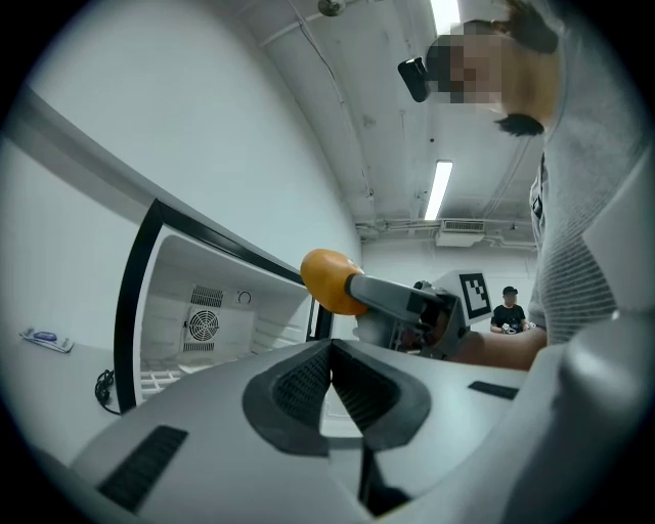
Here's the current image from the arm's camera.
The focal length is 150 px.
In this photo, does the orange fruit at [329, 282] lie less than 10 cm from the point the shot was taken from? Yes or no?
no

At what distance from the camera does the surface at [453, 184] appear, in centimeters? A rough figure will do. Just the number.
213

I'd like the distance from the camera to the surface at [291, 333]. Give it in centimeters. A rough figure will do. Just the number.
42

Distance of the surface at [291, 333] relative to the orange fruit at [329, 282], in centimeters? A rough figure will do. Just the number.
34

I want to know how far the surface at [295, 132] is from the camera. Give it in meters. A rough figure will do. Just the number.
1.35

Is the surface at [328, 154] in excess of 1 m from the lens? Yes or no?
yes

